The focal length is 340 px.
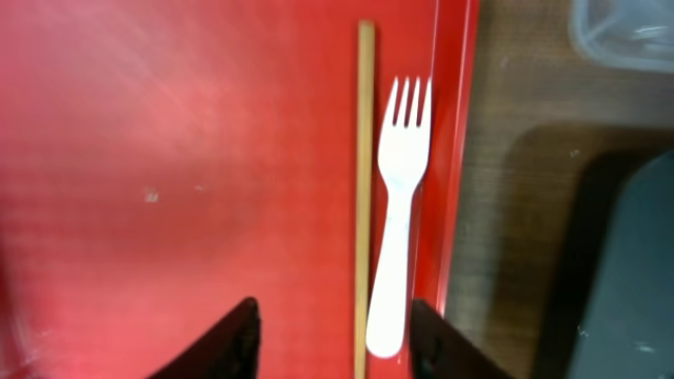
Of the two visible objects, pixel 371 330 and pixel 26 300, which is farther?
pixel 26 300

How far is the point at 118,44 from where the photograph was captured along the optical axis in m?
0.190

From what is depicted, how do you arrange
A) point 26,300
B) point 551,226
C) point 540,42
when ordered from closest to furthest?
point 540,42 < point 551,226 < point 26,300

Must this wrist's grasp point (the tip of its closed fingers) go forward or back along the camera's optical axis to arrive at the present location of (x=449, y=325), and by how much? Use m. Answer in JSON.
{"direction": "back", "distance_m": 0.020}

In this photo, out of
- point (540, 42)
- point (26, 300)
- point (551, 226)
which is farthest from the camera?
point (26, 300)

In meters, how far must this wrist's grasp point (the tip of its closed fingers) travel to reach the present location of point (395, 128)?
0.112

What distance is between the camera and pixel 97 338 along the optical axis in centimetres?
24.2

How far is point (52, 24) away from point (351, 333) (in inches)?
9.94

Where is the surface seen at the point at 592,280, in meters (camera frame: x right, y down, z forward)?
(0.146, 0.052, 0.191)

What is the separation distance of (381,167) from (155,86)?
13.6cm

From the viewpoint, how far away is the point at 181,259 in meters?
0.218

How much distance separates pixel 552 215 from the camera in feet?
0.610

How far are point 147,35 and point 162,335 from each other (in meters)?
0.193

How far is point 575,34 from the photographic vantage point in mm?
164

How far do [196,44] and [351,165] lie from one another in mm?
107

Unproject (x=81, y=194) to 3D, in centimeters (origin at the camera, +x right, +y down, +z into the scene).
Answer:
(-16.0, 0.3, 21.5)

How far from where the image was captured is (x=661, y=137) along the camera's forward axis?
17.1 cm

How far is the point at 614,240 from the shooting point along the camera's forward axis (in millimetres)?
185

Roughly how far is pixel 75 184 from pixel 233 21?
0.473ft

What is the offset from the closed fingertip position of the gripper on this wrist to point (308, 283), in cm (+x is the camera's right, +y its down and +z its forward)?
(-1.6, 2.4, 11.7)

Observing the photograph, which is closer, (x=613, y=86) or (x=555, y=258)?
(x=613, y=86)

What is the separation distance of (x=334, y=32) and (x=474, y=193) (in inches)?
4.51

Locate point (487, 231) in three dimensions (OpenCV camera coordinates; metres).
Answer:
(0.087, 0.024, 0.193)

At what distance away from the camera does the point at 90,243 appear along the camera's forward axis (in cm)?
22.3

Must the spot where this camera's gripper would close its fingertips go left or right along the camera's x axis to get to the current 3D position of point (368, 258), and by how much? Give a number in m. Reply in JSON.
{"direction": "right", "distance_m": 0.020}

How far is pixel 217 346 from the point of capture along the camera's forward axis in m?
0.064

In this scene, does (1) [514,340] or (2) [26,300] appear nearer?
(1) [514,340]
